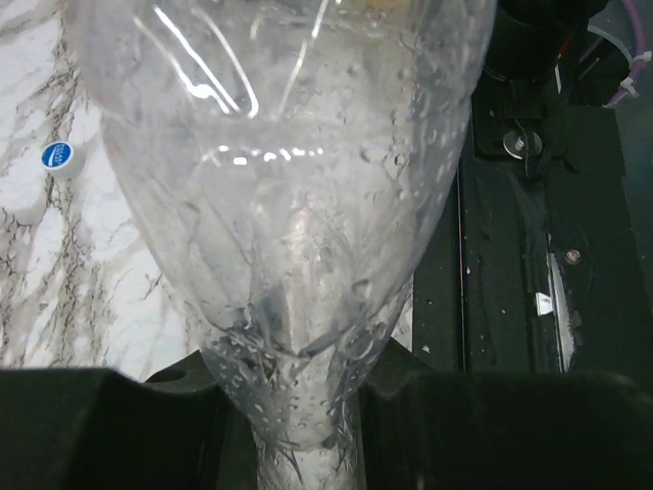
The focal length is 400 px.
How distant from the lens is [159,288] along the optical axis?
298 mm

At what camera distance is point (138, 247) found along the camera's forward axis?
31.2 centimetres

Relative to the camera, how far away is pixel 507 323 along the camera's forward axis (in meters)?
0.276

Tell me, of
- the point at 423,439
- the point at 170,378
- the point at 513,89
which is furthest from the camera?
the point at 513,89

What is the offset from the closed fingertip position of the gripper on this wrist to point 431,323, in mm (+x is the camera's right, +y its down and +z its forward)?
(78, 33, 132)

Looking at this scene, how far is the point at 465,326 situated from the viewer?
27.9 centimetres

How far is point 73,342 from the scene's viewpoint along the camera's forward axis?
28.6 cm

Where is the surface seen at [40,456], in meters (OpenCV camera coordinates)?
(-0.022, 0.016, 0.030)

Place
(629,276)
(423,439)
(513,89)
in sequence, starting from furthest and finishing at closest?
1. (513,89)
2. (629,276)
3. (423,439)

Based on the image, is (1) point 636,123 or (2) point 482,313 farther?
(1) point 636,123

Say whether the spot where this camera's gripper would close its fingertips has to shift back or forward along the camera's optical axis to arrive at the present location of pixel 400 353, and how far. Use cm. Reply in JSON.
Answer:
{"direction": "back", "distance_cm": 6.0}

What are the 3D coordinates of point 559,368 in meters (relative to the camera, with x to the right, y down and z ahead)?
(0.152, 0.078, 0.262)

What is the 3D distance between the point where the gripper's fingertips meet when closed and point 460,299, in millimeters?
173

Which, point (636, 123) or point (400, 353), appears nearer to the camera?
point (400, 353)

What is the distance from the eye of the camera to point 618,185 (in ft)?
1.002

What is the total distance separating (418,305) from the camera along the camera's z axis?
0.938 feet

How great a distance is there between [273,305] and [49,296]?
1.063ft

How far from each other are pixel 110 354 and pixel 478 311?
0.262 meters

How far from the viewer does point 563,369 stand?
259 millimetres

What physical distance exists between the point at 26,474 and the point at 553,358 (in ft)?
0.972

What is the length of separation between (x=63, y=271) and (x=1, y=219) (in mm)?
80

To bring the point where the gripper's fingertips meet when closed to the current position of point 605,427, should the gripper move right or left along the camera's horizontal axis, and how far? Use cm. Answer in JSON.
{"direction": "right", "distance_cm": 2.8}

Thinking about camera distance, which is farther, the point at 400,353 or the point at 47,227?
the point at 47,227

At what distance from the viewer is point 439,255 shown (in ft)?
0.985

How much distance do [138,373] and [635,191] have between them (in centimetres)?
39.1

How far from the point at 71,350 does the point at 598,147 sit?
1.419ft

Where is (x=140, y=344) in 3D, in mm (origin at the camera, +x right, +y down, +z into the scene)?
(-135, 67, 283)
